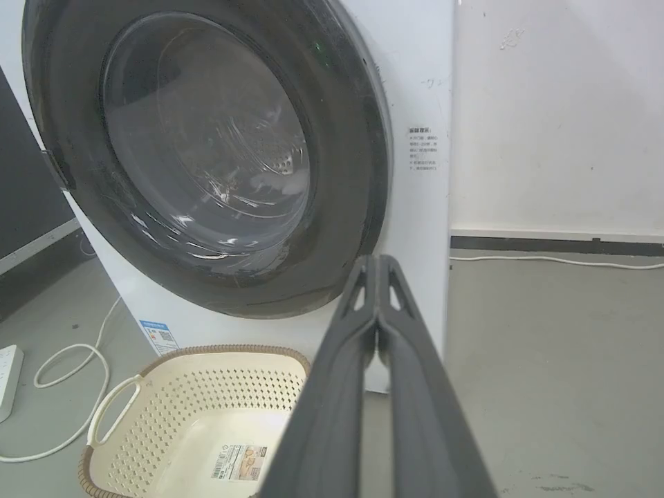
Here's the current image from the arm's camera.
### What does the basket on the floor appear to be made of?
Plastic

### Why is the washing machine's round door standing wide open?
It isn't; the door is closed.

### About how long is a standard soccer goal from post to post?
About 7.3 metres (24 feet)

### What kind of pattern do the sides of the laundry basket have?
Rows of small holes

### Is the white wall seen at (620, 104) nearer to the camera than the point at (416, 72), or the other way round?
The point at (416, 72)

